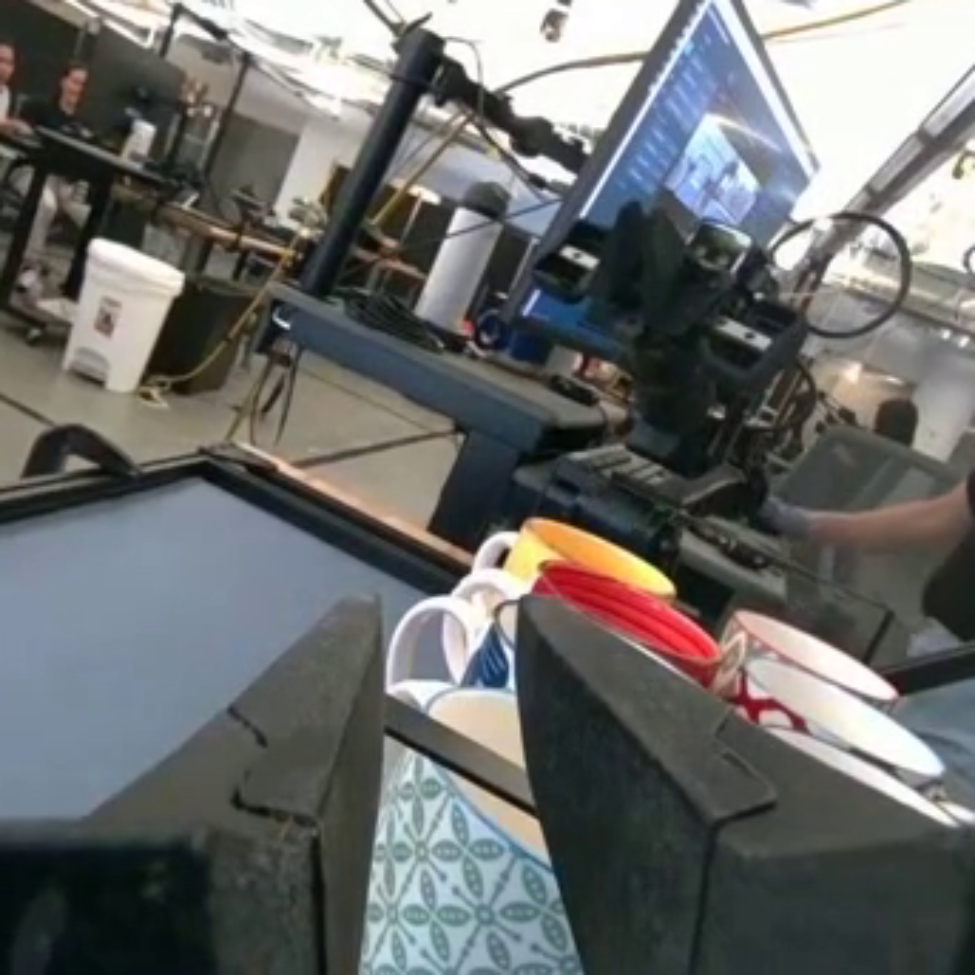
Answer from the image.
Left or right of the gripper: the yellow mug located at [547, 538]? Right
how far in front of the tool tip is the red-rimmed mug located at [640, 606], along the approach 27.5 centimeters
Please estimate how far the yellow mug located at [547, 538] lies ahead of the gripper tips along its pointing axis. 35.9 centimeters
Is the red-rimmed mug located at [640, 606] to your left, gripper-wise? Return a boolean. False
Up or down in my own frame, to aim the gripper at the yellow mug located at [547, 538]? Down
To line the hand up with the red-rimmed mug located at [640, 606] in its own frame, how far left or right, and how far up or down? Right by 11.2 centimeters and down by 14.5 centimeters
